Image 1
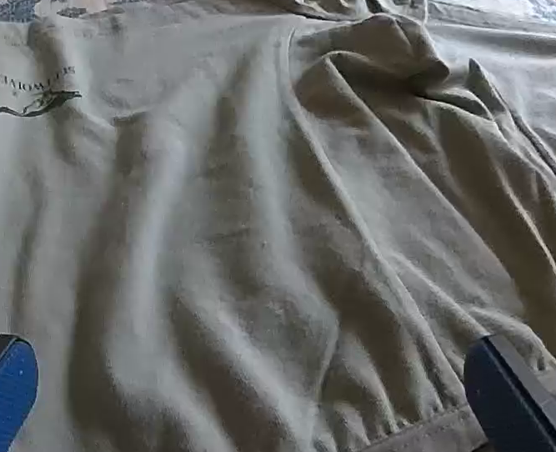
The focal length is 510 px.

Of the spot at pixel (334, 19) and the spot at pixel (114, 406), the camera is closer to the spot at pixel (114, 406).
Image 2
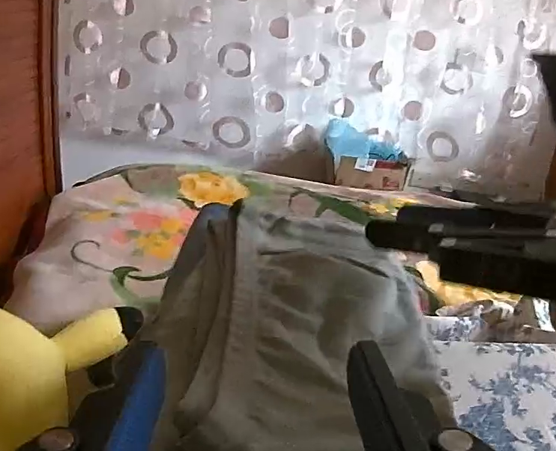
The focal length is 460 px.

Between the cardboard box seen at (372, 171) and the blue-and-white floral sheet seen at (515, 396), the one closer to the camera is the blue-and-white floral sheet.
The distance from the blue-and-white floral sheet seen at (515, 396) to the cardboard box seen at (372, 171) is one hundred fifty centimetres.
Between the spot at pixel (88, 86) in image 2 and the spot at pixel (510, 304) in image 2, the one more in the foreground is the spot at pixel (510, 304) in image 2.
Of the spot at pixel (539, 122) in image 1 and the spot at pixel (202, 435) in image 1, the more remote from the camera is the spot at pixel (539, 122) in image 1.
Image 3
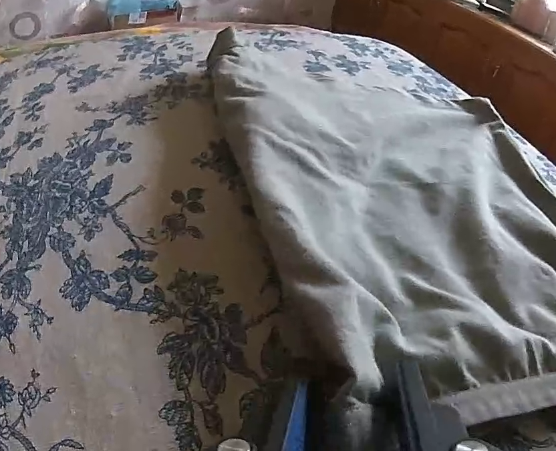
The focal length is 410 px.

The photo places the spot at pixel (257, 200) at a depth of seventeen centimetres.
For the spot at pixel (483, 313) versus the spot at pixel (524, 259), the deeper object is the spot at pixel (524, 259).
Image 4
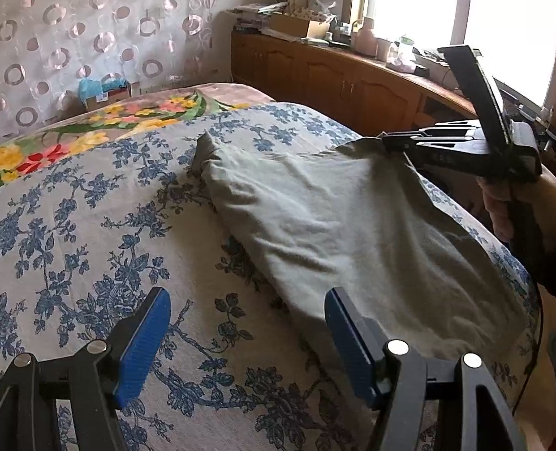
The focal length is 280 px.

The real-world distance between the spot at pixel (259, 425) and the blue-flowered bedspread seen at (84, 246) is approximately eighteen centimetres.
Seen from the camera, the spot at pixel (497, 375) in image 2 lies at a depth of thirty-five centimetres.
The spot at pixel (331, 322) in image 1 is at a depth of fourteen centimetres.
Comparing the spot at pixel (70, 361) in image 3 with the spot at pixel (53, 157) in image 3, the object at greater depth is the spot at pixel (53, 157) in image 3.
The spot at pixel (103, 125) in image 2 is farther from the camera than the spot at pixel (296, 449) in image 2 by one hundred seventy-four centimetres.
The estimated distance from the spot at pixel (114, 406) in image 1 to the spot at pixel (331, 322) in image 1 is six centimetres.
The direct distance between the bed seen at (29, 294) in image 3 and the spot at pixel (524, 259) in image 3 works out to twenty-two centimetres.
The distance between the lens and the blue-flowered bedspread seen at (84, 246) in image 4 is eighteen centimetres.
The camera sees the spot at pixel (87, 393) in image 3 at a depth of eleven centimetres.
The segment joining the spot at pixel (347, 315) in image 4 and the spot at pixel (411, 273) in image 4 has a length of twelve centimetres.
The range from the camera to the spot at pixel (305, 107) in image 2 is one hundred eighty-eight centimetres.
